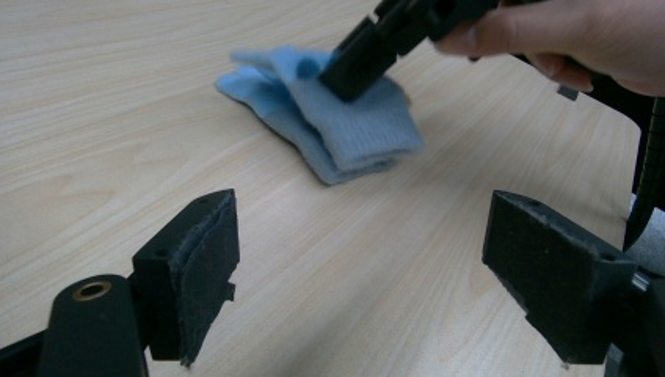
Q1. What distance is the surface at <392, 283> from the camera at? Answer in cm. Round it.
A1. The camera is 17 centimetres from the surface at <392, 283>.

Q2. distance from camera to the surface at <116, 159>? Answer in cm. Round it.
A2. That's 18 centimetres.

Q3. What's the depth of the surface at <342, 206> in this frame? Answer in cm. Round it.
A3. It's roughly 20 centimetres from the lens.

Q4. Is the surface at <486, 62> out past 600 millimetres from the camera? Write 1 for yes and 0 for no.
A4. 0

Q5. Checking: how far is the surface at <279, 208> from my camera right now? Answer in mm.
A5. It's about 187 millimetres away.

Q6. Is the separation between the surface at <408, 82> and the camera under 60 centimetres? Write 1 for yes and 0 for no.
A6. 1

